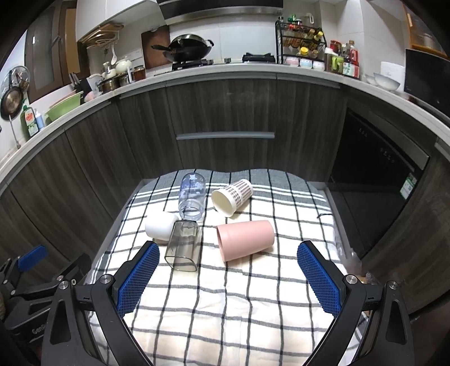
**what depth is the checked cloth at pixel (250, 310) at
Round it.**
Maybe 26 centimeters.

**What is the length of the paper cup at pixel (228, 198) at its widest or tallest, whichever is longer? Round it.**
Roughly 11 centimeters at its longest.

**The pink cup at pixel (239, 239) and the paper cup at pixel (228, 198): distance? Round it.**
~11 centimeters

